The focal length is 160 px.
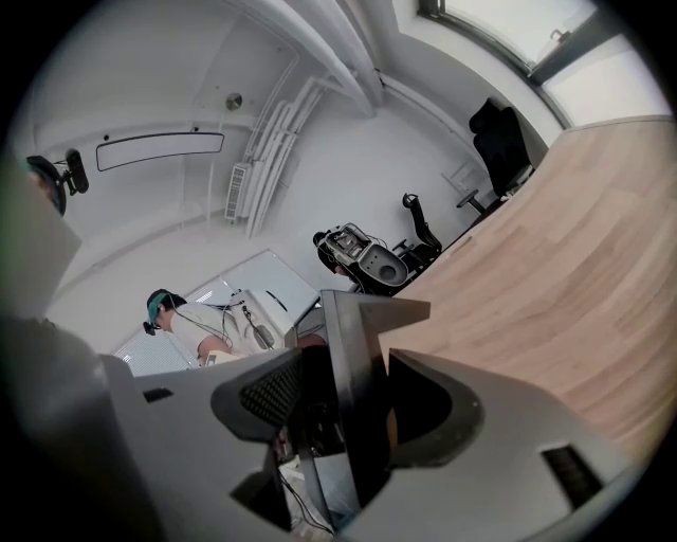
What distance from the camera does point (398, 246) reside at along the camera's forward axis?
7.036 ft

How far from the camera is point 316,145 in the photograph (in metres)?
2.035

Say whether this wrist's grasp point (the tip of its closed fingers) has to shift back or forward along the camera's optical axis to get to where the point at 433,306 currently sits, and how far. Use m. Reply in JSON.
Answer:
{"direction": "forward", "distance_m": 0.342}

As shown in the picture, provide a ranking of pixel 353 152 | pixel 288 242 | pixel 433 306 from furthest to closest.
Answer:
pixel 288 242 > pixel 353 152 > pixel 433 306

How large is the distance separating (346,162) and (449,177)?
1.373 meters

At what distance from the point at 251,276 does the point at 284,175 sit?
1809 mm

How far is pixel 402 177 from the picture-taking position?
1.828 m

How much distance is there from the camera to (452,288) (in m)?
0.421

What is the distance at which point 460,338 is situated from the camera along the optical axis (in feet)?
0.920

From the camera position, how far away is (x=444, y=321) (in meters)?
0.359

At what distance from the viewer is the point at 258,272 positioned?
2540 mm

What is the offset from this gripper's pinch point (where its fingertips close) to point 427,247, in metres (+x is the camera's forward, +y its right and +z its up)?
(1.667, 1.049, 0.337)

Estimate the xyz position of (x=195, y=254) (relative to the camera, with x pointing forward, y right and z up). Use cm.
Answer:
(200.8, -229.5, 25.6)

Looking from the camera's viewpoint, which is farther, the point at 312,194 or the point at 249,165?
the point at 312,194

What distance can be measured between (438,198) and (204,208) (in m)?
3.578

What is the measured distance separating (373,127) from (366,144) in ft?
0.821

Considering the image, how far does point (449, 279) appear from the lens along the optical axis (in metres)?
0.462

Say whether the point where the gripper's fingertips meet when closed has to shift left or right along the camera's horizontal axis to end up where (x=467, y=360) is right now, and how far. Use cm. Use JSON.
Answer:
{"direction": "right", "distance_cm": 24.2}

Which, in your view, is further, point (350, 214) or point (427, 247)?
point (350, 214)

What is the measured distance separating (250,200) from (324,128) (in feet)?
5.151

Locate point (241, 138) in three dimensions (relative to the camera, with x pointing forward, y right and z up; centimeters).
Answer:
(173.5, -146.3, 196.0)

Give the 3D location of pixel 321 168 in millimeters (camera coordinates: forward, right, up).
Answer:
(2174, -299, 1541)

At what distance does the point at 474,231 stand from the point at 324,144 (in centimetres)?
239.2

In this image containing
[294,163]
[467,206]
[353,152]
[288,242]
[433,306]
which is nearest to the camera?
[433,306]

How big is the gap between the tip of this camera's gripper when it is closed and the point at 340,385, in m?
0.033

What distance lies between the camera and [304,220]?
2.629 m

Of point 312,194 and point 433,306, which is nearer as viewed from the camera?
point 433,306
